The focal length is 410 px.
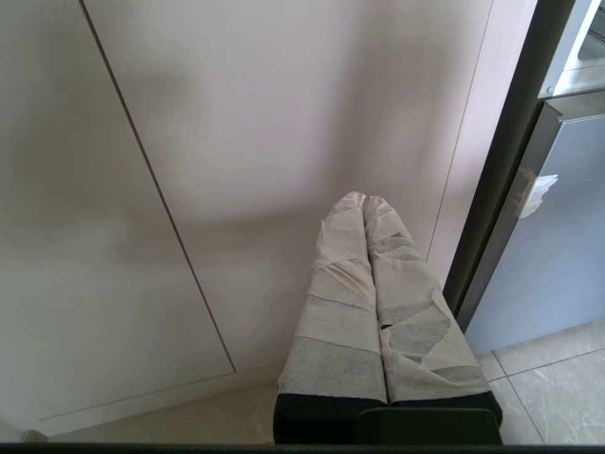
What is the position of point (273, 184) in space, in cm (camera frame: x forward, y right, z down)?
(62.6, -4.3, -6.4)

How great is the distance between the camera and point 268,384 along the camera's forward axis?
3.727 ft

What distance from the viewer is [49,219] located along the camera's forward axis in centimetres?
56.9

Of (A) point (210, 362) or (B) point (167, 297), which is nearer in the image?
(B) point (167, 297)

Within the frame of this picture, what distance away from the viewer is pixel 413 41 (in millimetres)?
511

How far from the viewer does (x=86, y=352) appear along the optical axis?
0.817 m

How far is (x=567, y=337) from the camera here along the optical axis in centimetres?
117.8

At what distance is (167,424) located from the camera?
1090 millimetres

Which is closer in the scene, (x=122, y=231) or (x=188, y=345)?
(x=122, y=231)

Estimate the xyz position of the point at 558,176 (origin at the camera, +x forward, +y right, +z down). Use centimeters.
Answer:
(64.0, 41.0, -8.2)

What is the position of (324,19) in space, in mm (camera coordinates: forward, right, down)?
(469, 25, -235)

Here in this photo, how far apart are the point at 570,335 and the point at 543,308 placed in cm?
28.2

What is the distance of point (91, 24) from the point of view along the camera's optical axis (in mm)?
421

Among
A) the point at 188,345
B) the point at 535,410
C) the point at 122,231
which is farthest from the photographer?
the point at 535,410

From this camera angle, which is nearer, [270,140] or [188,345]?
[270,140]

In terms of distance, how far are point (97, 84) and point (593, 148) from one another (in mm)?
688

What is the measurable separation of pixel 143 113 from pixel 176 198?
0.138 metres

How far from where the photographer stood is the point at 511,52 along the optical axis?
0.554m

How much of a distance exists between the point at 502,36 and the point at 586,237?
494 mm

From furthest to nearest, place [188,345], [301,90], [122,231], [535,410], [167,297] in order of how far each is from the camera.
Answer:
[535,410] → [188,345] → [167,297] → [122,231] → [301,90]

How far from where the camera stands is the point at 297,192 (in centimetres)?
64.7

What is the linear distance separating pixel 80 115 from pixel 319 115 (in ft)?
0.931

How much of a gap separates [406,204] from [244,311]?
1.276 ft
